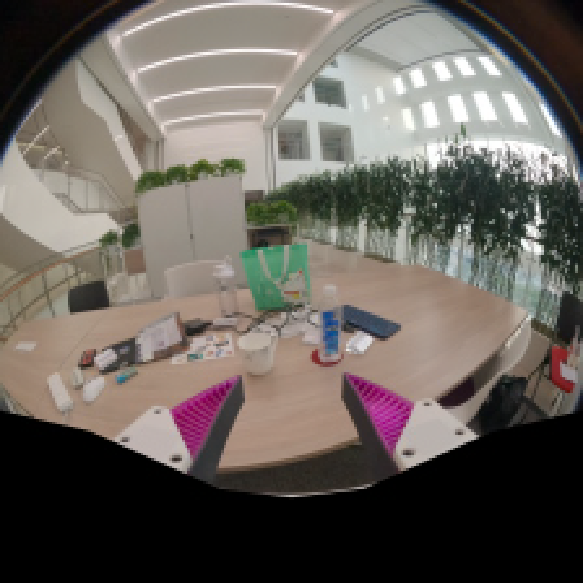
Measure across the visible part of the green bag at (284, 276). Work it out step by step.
True size ≈ 25.1 cm
Opposite edges: (248, 281), (307, 273)
Size in the image = √((307 − 248)² + (281 − 273)²) = 60 px
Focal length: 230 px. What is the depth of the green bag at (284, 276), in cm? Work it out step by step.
Distance from the camera = focal length × true size ÷ size in the image = 230 × 25.1 ÷ 60 = 96.2 cm
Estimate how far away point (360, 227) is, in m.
3.62
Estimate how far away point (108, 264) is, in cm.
272.3
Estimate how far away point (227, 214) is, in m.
2.96
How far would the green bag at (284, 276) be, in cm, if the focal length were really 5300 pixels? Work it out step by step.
Distance from the camera = focal length × true size ÷ size in the image = 5300 × 25.1 ÷ 60 = 2217.2 cm
